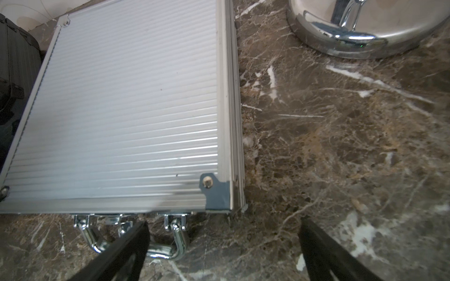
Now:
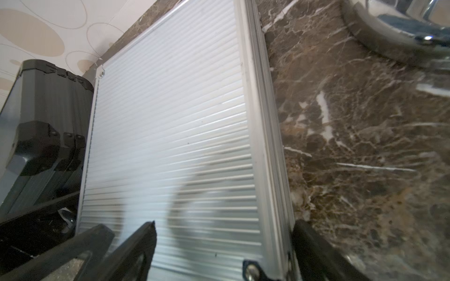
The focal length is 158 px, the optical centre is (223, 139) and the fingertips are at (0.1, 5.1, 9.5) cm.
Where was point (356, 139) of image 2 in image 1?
[291, 98]
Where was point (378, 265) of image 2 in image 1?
[301, 180]
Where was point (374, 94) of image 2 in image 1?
[303, 70]
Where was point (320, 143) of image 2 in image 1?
[268, 101]
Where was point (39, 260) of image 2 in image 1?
out of view
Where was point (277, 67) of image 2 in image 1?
[241, 47]
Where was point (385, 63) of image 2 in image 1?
[310, 51]
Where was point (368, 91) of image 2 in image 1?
[300, 68]
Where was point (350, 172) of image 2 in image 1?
[287, 120]
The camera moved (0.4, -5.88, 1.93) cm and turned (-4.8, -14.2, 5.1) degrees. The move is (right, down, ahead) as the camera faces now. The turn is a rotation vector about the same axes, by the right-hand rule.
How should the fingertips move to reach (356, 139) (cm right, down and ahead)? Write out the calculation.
Same point in image 1: (291, 98)
Lens distortion: small
With the camera's turn undone = (291, 98) rotated by (4.8, 14.2, -5.1) degrees = (342, 67)
Disparity in y = 67 − 139 = -72 px
Pixels from centre = 67 − 139 = -72 px
Depth = (focal length × move down − pixels from centre × move ahead) ÷ disparity = (158 × (-5.88) − (-72) × 1.93) ÷ (-72) = (-929.04 − (-138.96)) ÷ (-72) = -790.08 ÷ (-72) = 11.0 cm
Right of the camera = (x − centre x) × depth ÷ focal length = (356 − 223) × 11.0 ÷ 158 = 9.3 cm
Down from the camera = (y − centre y) × depth ÷ focal length = (139 − 139) × 11.0 ÷ 158 = 0.0 cm
From the fingertips = (right, down, depth) − fingertips = (9.3, 0.0, 11.0) − (0.1, 5.1, 9.5) = (9.2, -5.1, 1.5) cm
Between the fingers? no
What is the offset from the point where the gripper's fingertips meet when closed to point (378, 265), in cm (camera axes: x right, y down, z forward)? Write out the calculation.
Same point in image 1: (301, 180)
Lens distortion: small
With the camera's turn undone = (301, 180) rotated by (4.8, 14.2, -5.1) degrees = (359, 162)
Disparity in y = 162 − 265 = -103 px
Pixels from centre = 162 − 139 = 23 px
Depth = (focal length × move down − pixels from centre × move ahead) ÷ disparity = (158 × (-5.88) − 23 × 1.93) ÷ (-103) = (-929.04 − 44.39) ÷ (-103) = -973.43 ÷ (-103) = 9.5 cm
Right of the camera ≈ 9.3 cm
Down from the camera ≈ 7.1 cm
From the fingertips = (right, down, depth) − fingertips = (9.3, 7.1, 9.5) − (0.1, 5.1, 9.5) = (9.2, 2.0, 0.0) cm
Between the fingers? no
